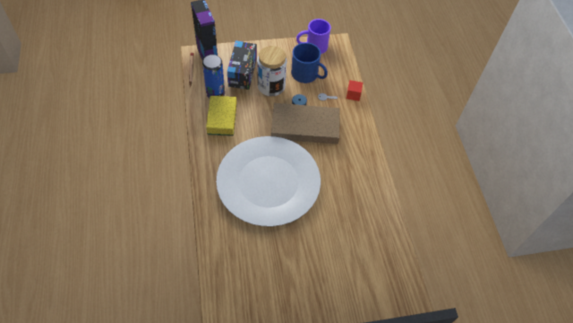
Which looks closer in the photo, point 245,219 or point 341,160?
point 245,219

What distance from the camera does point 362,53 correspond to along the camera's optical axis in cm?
285.3

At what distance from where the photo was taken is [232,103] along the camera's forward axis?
1.48 m

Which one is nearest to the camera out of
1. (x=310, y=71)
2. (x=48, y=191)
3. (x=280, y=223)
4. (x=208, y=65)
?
(x=280, y=223)

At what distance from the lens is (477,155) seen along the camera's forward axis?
7.928 feet

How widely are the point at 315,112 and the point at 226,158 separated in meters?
0.28

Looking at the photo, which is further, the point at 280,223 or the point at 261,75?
the point at 261,75

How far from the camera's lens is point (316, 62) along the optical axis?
1.51m

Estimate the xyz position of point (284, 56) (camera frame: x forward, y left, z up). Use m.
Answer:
(1.447, 0.006, 0.281)

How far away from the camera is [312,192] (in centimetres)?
135.9

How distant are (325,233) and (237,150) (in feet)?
1.05

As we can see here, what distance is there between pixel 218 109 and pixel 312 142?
26.7cm

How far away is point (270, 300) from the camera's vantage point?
1219 mm

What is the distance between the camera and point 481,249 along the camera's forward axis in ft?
7.43

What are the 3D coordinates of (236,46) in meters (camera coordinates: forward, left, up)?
(1.548, 0.143, 0.331)

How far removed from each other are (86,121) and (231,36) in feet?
2.85

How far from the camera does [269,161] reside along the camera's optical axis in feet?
4.64
